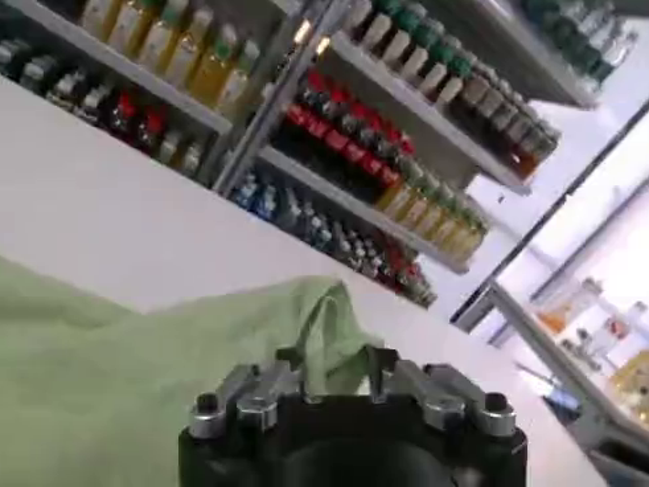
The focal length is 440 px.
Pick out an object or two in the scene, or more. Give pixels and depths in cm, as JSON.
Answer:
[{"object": "shirt", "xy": [45, 371], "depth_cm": 21.7}]

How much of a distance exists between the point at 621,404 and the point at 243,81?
1288 mm

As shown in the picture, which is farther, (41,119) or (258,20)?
(258,20)

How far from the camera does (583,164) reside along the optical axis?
91.00 inches

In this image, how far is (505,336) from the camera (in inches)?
111.96

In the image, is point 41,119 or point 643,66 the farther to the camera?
point 643,66

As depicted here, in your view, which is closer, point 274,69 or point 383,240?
point 274,69

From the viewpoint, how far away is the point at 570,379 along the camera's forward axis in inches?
45.31

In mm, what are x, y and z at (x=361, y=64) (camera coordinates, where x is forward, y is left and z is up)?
(1262, -105, 515)

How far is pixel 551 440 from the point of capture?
61.6 centimetres

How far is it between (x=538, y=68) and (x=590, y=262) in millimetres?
1581

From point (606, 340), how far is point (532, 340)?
24.2 cm

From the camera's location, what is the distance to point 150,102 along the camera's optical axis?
50.46 inches

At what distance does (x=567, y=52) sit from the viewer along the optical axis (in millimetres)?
1431

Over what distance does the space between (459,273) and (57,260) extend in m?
1.511

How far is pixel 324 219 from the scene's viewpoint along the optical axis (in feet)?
5.090

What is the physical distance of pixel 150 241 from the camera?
38.7 cm

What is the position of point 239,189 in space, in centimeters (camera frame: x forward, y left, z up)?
(130.8, 25.5, 16.1)
